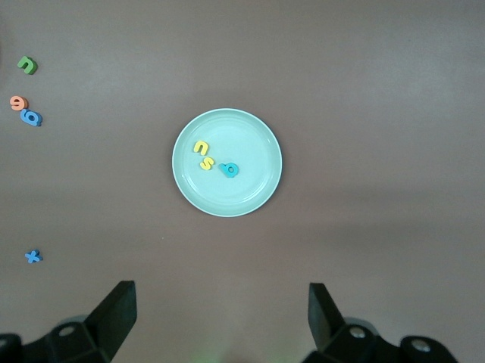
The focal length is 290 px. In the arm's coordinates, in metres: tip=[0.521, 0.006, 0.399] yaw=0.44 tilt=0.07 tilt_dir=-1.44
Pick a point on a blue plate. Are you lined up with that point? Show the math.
Blue plate: pixel (238, 139)
Spot straight below the gripper: (241, 176)
Offset right in the picture ≈ -0.004 m
Offset up in the picture ≈ 0.068 m
Picture right, in the arm's axes = (cos(yaw), sin(yaw)) = (cos(0.44), sin(0.44)) = (0.905, 0.426)
Picture up, in the arm's axes = (-sin(yaw), cos(yaw)) = (-0.426, 0.905)
Move = offset right * picture right + offset up * picture up = -0.004 * (0.905, 0.426) + 0.068 * (-0.426, 0.905) = (-0.033, 0.060) m
Target = tip + move = (0.521, 0.006) + (-0.033, 0.060) = (0.488, 0.066) m
Length of the move = sqrt((-0.033)^2 + 0.060^2) = 0.068 m
Lined up (within 0.02 m)? 0.068 >= 0.02, so no
